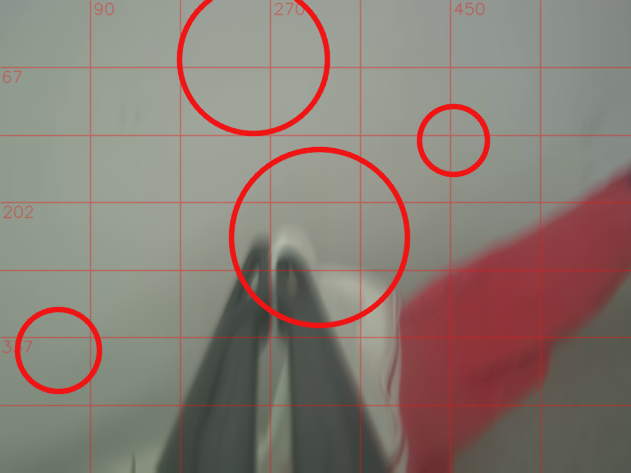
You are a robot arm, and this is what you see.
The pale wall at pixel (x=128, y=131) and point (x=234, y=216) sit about 12.9 cm from each other.
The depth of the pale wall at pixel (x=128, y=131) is 27.0 cm.
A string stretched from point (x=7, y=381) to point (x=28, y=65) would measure 33.6 cm.
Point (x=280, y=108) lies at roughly 31.6 cm from the camera.
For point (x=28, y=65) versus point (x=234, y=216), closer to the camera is point (x=28, y=65).
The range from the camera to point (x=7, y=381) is 32.0 cm.
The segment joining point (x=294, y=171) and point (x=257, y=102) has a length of 8.1 cm.
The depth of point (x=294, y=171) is 34.7 cm.
